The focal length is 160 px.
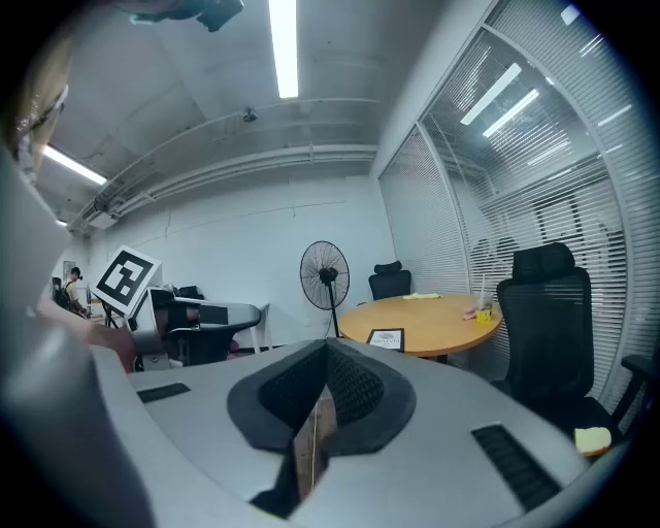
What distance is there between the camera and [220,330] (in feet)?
0.514

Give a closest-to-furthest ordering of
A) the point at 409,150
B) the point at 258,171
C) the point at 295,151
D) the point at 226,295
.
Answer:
the point at 409,150 → the point at 295,151 → the point at 226,295 → the point at 258,171

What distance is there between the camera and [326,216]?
2388 millimetres

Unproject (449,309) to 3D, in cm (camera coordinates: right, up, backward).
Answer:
(70.8, -28.9, -76.4)

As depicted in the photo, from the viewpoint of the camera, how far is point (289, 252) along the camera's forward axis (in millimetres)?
2297

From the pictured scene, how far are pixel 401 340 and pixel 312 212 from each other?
219.6 cm

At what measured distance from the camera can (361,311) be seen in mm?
1110

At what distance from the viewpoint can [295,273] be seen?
7.431 ft

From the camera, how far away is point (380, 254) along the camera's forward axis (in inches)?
90.28

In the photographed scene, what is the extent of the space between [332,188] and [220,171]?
1.797m

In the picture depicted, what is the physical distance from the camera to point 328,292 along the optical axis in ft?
5.989

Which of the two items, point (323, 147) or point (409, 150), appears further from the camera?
point (323, 147)

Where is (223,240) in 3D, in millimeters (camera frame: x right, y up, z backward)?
(-1726, 329, -2250)

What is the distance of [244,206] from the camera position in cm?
233.8

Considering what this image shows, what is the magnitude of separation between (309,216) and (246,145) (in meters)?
1.633

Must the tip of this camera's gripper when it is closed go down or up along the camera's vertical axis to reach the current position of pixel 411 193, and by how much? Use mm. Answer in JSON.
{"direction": "up", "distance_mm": 820}

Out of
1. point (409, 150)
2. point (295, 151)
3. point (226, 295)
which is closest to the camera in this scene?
point (409, 150)

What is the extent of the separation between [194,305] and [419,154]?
1949 millimetres

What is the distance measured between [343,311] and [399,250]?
117.8 cm

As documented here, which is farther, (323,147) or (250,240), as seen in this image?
(250,240)

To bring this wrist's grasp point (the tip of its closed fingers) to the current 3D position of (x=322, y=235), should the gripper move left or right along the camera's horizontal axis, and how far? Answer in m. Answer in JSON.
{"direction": "left", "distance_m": 0.097}

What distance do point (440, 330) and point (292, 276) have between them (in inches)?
78.21

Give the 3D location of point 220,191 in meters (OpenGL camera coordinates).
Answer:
(-1.962, 1.256, -2.338)

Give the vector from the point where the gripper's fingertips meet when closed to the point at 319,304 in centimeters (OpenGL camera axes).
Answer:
(-10.9, -46.1, -167.6)

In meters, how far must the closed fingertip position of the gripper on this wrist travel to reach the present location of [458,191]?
1.511

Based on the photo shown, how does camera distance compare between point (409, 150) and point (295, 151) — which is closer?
point (409, 150)

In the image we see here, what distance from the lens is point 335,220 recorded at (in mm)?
2383
